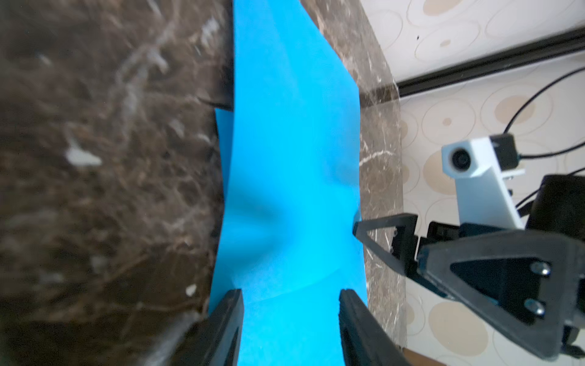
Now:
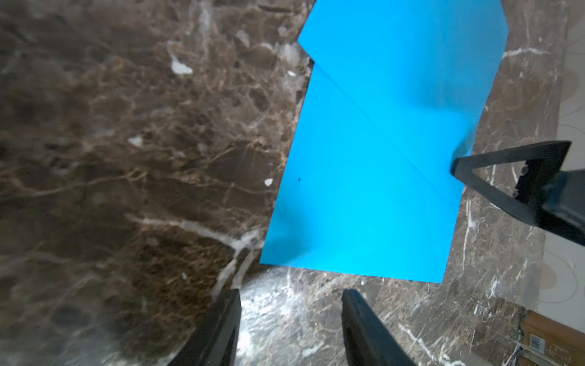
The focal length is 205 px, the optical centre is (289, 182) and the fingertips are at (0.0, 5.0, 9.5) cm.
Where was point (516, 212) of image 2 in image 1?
[393, 265]
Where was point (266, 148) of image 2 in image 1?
[192, 248]
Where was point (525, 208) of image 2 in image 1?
[398, 262]
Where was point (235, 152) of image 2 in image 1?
[149, 261]
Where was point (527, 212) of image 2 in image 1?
[400, 264]
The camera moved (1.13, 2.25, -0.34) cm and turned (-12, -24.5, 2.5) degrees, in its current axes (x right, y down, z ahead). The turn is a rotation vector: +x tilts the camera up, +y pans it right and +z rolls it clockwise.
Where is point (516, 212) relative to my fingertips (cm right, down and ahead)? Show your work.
Match in image 1: (393, 265)
Lens distortion: small, but non-square pixels can throw off triangulation
Depth ≈ 16.1 cm
Right of the camera ≈ 17.9 cm
Down from the camera ≈ 2.2 cm
From the fingertips = (right, down, depth) - fingertips = (17.9, 2.2, 16.1) - (0.0, 5.0, 9.5) = (17.9, -2.8, 6.6) cm
Between the fingers? no
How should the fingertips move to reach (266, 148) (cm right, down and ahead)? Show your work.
Match in image 1: (192, 248)
Lens distortion: small, but non-square pixels can throw off triangulation
Depth ≈ 10.0 cm
Right of the camera = (x - centre x) · depth / focal length = (266 - 289) · 10.0 / 205 = -1.1 cm
Down from the camera = (y - centre y) · depth / focal length = (148 - 182) · 10.0 / 205 = -1.7 cm
From the fingertips = (right, down, depth) - fingertips = (-1.1, -1.7, 10.0) - (0.0, 5.0, 9.5) = (-1.1, -6.7, 0.5) cm
Between the fingers? no
